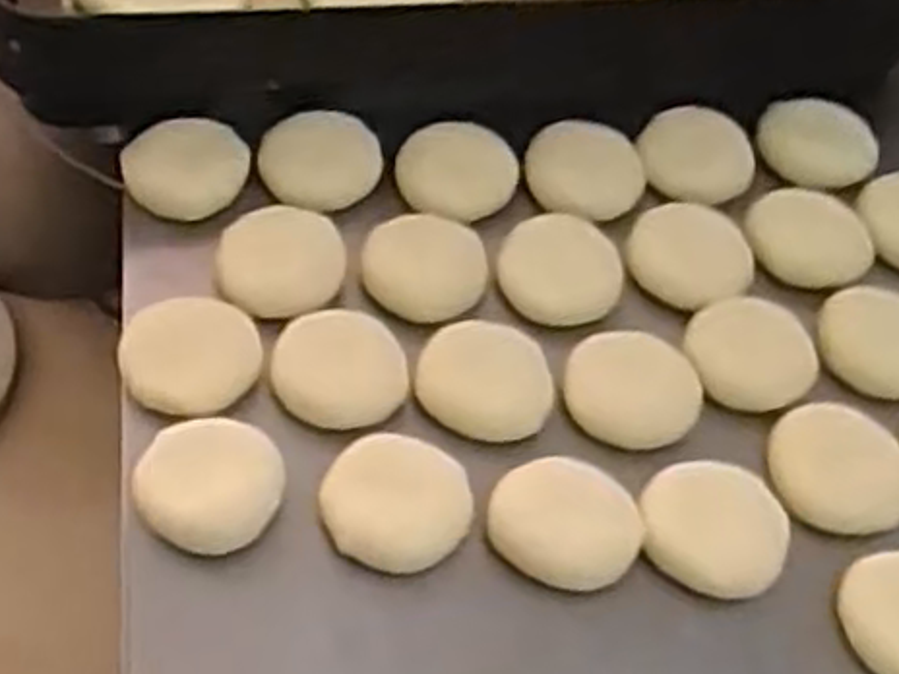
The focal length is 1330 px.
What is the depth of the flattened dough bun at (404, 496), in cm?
62.2
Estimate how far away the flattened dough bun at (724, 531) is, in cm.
62.9
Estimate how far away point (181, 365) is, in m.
0.66
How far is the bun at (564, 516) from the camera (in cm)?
62.6
